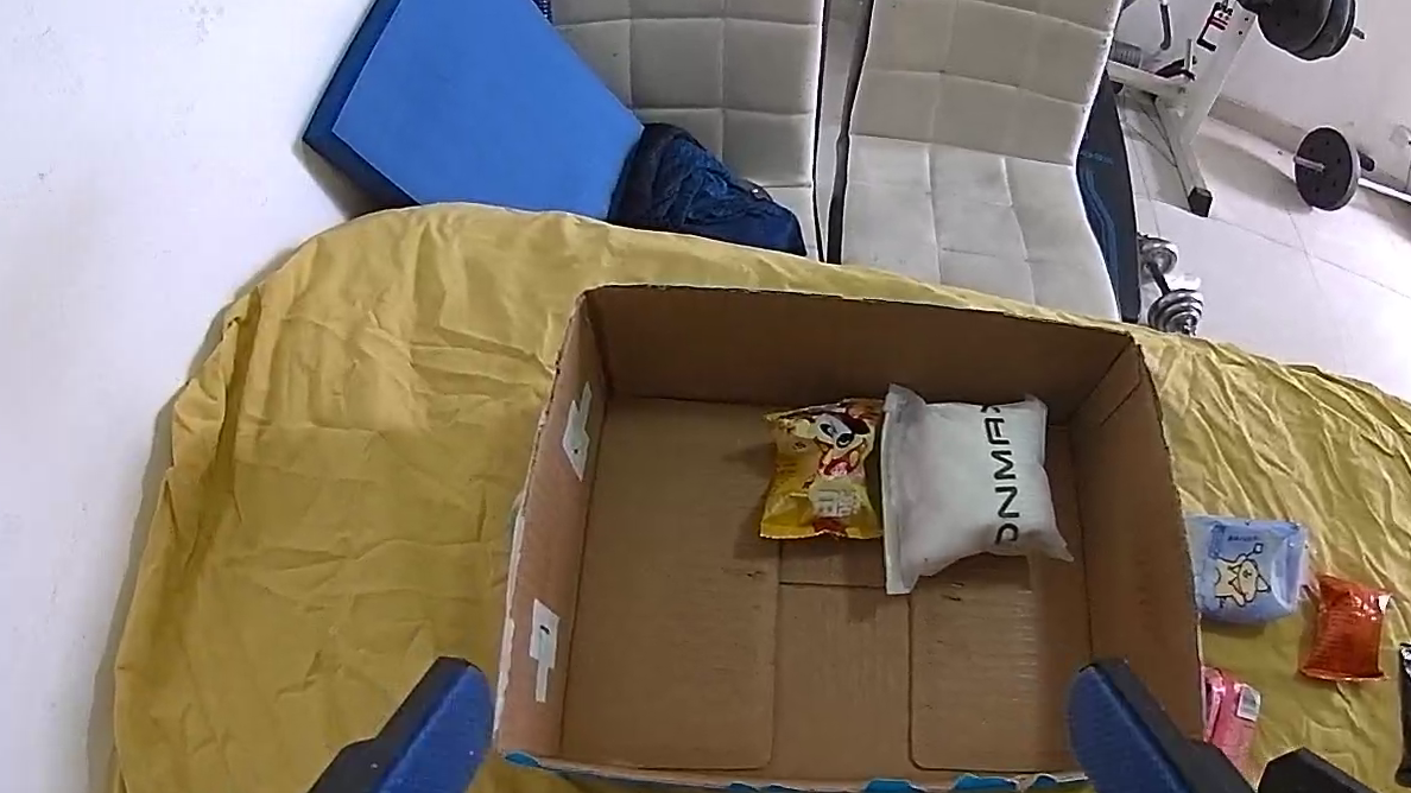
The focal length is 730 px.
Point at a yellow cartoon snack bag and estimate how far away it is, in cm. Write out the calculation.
Position in the image: (826, 473)
Edges: (818, 537), (821, 406)
Size in pixels = sqrt((821 - 818)**2 + (537 - 406)**2) = 131 px
Real size ~ 7.7 cm
Depth = focal length * real size / size in pixels = 730 * 7.7 / 131 = 42.9 cm
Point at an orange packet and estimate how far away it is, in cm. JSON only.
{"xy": [1345, 629], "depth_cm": 39.9}
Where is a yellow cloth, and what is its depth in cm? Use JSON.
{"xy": [297, 538], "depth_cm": 40.2}
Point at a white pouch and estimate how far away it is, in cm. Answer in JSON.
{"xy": [968, 484], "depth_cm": 39.3}
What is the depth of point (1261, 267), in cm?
163.4
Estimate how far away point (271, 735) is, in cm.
34.3
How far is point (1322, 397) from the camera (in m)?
0.53
